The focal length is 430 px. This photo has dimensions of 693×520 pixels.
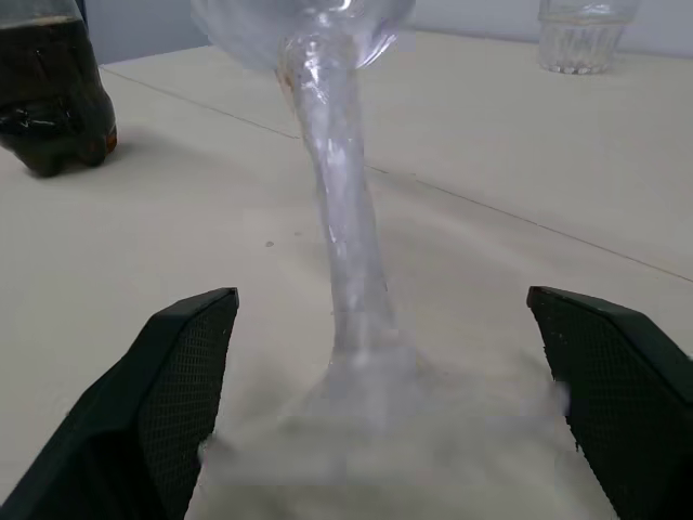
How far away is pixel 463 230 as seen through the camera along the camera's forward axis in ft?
0.715

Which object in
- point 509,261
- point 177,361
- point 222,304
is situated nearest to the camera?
point 177,361

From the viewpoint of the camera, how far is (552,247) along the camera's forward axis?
0.202 m

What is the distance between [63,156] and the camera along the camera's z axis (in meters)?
0.292

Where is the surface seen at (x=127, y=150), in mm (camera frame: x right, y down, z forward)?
(-163, -90, 342)

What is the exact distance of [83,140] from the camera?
28.6 cm

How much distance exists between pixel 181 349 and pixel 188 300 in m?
0.020

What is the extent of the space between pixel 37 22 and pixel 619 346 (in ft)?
1.042

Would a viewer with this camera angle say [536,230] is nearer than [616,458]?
No

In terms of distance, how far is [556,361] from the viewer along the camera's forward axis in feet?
0.302

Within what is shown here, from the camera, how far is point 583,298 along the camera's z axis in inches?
3.45

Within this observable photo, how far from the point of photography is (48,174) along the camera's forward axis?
29.9 centimetres

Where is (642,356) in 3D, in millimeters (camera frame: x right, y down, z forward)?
(48, 15, 66)

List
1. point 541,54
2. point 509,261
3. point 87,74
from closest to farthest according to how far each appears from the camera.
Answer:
1. point 509,261
2. point 87,74
3. point 541,54

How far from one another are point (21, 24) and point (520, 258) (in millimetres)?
297

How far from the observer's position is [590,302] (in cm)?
8.3

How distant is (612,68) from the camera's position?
449 mm

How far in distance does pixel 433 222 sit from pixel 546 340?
134 mm

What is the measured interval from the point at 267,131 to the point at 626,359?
0.326 meters

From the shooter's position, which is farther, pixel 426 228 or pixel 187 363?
pixel 426 228

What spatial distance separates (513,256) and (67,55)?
10.97 inches

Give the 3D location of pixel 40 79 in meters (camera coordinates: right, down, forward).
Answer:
(-0.175, -0.110, 0.259)

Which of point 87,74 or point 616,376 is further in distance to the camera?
point 87,74
